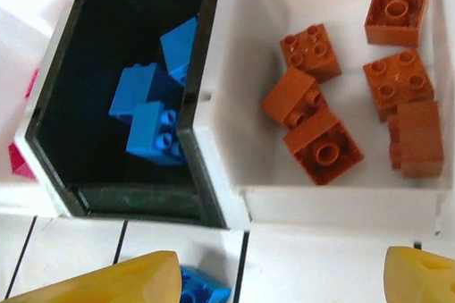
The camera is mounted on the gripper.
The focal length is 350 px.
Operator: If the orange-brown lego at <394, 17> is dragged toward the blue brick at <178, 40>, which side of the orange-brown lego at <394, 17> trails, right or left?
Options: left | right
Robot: right
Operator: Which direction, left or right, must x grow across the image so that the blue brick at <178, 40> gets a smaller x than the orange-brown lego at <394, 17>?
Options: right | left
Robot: right
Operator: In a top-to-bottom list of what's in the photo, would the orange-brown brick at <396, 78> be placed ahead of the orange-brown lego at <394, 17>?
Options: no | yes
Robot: no
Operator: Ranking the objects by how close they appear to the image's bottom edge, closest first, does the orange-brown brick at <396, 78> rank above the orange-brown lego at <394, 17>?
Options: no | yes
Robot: yes
